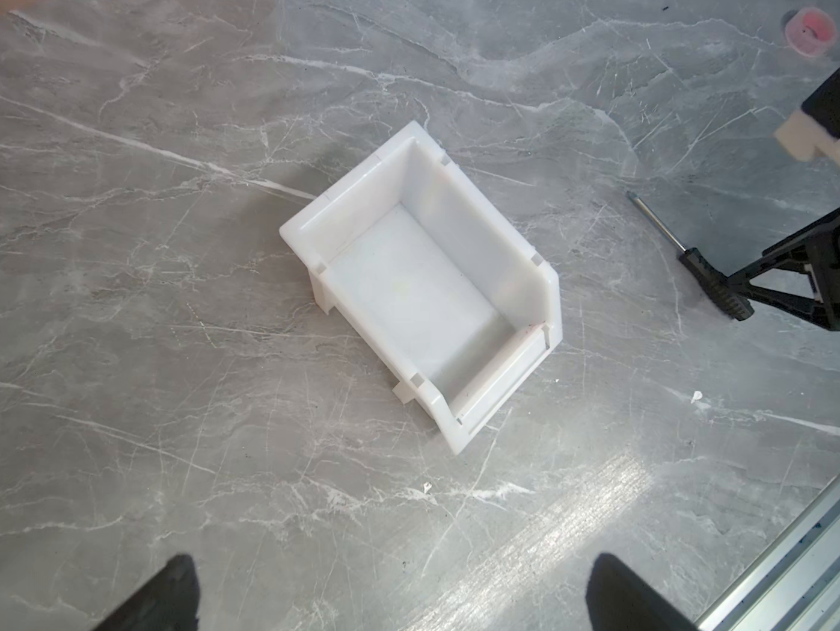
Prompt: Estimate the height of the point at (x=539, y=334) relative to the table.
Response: 1.7 inches

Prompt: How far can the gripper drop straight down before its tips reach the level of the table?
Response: 8.4 inches

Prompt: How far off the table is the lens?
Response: 12.4 inches

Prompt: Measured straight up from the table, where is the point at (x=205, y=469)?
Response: 0.0 inches

